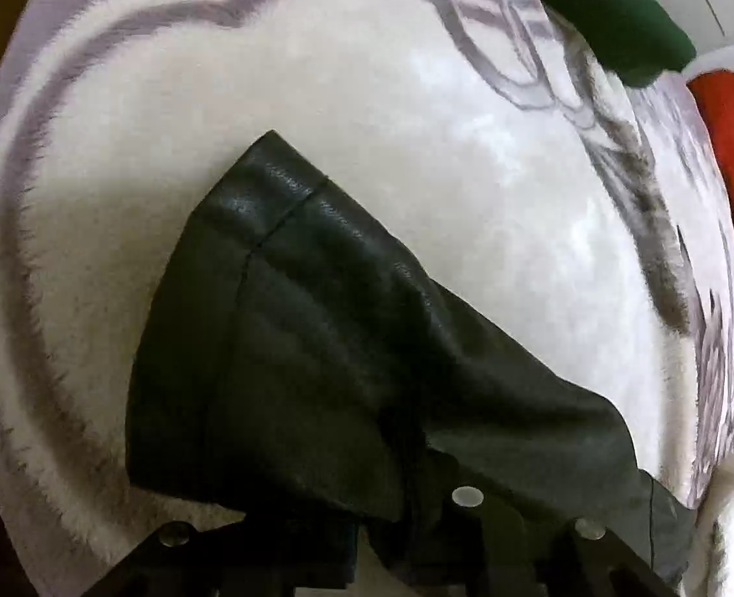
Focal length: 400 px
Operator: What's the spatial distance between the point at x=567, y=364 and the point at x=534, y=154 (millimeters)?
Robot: 110 mm
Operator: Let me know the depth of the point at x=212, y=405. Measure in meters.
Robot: 0.092 m
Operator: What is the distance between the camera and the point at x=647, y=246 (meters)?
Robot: 0.239 m
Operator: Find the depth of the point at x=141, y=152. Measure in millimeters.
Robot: 99 mm
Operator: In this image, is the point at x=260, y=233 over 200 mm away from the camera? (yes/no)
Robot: No
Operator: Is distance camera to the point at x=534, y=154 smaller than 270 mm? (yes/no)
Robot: Yes
